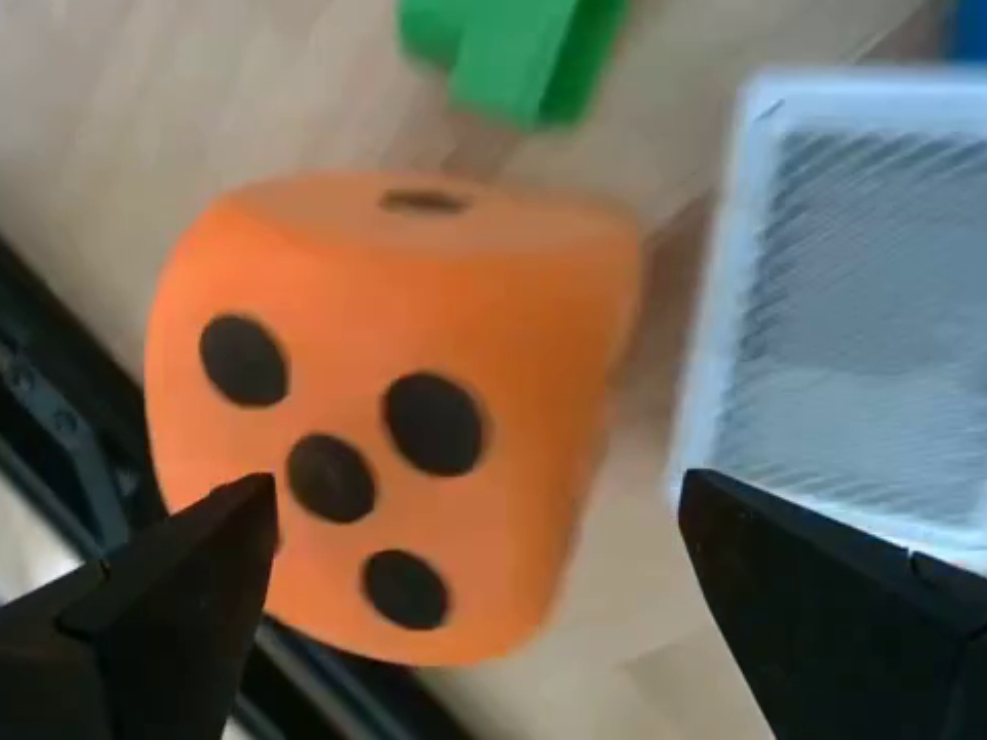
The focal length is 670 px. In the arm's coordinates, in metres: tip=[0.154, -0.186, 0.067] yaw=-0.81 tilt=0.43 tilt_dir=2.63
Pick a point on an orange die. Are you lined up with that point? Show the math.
Orange die: pixel (389, 391)
Spot straight below the gripper: (482, 478)
Gap right in the picture ≈ -0.017 m
Gap up in the picture ≈ 0.014 m
Picture right, in the arm's axes = (cos(yaw), sin(yaw)) = (cos(-0.81), sin(-0.81)) = (0.689, -0.724)
Picture up, in the arm's axes = (-sin(yaw), cos(yaw)) = (0.724, 0.689)
Move = gap right · picture right + gap up · picture up = -0.017 · (0.689, -0.724) + 0.014 · (0.724, 0.689) = (-0.002, 0.022) m
New position = tip + move = (0.154, -0.186) + (-0.002, 0.022) = (0.152, -0.164) m
Distance to move = √((-0.002)² + 0.022²) = 0.022 m
Lined up (within 0.02 m)? 0.022 ≥ 0.02, so no
